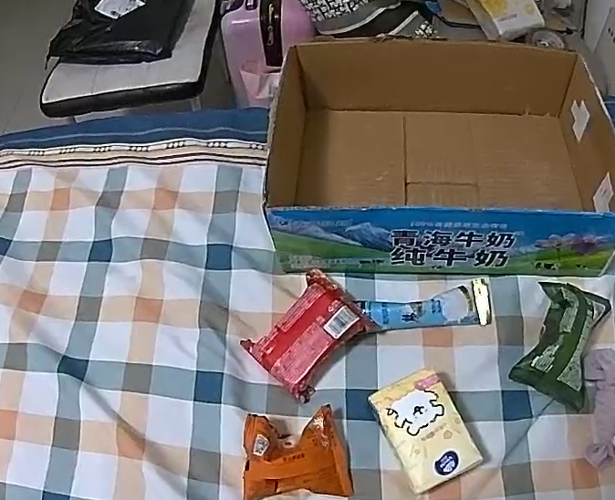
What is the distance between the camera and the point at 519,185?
1.952 ft

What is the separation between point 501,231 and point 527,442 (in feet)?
0.63

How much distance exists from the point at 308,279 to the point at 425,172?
0.652 ft

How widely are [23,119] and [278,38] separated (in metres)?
1.14

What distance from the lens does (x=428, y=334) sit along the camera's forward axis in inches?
20.13

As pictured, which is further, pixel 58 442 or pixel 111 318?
pixel 111 318

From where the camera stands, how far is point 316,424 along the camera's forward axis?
446 mm

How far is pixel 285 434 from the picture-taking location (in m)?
0.47

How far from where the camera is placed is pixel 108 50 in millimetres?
1240

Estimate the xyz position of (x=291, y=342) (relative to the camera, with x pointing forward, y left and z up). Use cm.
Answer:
(48.9, 1.4, -8.1)

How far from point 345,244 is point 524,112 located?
0.32 meters

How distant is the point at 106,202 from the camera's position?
2.061 feet

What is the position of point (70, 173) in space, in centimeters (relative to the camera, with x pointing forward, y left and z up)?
(66.0, 29.6, 10.5)

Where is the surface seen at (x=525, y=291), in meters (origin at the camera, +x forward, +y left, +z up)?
(0.522, -0.213, -0.036)

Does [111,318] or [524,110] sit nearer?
[111,318]

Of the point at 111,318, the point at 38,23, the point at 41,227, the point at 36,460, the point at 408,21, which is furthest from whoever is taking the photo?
the point at 38,23

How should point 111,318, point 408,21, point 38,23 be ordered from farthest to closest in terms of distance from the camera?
point 38,23, point 408,21, point 111,318

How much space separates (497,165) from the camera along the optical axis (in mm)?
615

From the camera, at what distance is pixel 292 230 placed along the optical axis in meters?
0.49

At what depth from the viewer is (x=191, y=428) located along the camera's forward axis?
47.4cm

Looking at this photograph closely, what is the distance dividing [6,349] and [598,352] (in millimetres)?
597

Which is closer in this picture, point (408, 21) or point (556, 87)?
point (556, 87)

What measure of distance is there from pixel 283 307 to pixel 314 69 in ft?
0.94
